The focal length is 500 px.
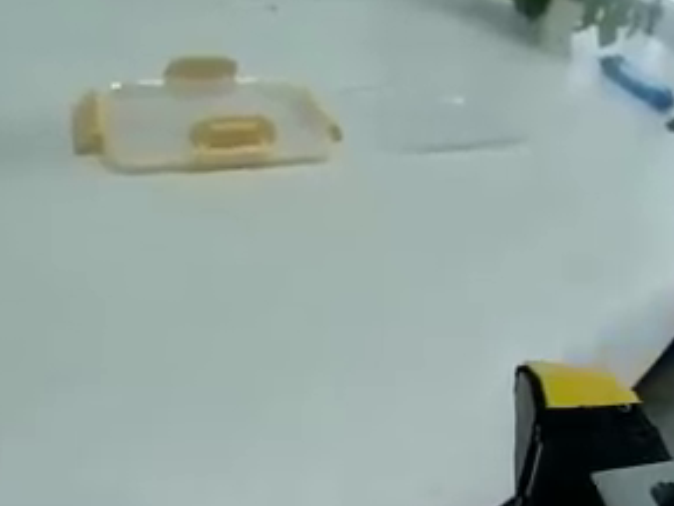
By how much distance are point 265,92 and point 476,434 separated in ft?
1.062

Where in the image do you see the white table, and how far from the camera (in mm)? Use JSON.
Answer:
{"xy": [176, 336], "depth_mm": 233}

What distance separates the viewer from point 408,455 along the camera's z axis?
0.732 feet

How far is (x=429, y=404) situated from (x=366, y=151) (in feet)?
0.728

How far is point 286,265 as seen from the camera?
0.287m

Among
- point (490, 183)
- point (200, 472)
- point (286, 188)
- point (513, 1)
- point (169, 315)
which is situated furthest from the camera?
point (513, 1)

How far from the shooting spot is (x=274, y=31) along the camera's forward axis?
0.538 meters

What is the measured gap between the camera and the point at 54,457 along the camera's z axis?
0.170 meters

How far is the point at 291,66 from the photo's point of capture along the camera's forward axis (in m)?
0.479

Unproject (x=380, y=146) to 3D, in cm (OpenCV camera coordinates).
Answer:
(3.7, -8.8, 41.1)

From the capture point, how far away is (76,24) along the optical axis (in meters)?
0.433

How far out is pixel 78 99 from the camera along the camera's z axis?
1.122 feet

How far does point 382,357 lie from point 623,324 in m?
0.205

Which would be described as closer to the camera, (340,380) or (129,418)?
(129,418)

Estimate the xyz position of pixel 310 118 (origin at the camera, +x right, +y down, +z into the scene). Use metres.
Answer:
(-0.021, -0.111, 0.402)

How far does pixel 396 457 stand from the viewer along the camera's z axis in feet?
0.725

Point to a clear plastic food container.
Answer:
(204, 125)

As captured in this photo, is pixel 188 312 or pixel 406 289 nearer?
pixel 188 312

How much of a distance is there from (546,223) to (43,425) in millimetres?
383
